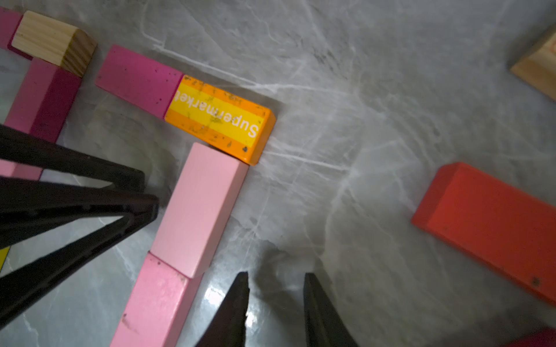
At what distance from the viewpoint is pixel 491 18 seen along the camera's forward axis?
3.84 inches

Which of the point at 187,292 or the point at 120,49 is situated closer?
the point at 187,292

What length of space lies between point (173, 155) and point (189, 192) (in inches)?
1.39

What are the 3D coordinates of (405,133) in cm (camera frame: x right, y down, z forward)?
(6.6, -1.9, 9.9)

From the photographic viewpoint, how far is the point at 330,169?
0.104m

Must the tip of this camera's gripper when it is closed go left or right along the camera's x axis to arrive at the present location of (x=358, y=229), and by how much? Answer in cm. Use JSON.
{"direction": "right", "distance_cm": 4.1}

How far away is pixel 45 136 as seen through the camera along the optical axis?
14.0cm

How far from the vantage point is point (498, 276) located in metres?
0.085

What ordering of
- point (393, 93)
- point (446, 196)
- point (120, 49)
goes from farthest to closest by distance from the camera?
point (120, 49) > point (393, 93) > point (446, 196)

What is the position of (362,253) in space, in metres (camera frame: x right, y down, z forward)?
(0.043, 0.037, 0.096)

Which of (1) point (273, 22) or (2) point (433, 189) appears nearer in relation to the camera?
(2) point (433, 189)

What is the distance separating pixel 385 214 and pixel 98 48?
225 mm

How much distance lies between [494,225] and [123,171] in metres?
0.174

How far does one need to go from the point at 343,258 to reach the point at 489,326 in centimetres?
6.3

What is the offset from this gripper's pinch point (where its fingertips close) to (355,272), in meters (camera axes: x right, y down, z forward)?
(0.038, -0.005, 0.001)

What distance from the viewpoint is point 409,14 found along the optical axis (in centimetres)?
10.6

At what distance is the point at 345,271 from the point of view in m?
0.097

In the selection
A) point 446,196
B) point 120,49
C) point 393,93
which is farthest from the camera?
point 120,49

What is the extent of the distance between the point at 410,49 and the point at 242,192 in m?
0.116

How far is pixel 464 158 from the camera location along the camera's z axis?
93mm

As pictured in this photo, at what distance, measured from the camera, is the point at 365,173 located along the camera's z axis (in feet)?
0.330

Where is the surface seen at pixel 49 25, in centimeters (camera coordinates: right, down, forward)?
(-16.5, -10.0, 14.2)

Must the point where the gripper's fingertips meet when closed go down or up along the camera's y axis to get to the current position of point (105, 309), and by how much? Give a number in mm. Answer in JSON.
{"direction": "down", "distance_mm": 29}

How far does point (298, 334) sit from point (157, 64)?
16.0 cm

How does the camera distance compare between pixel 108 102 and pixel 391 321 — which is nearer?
pixel 391 321

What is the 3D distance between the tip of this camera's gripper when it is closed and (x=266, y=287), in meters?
0.011

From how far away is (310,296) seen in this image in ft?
0.264
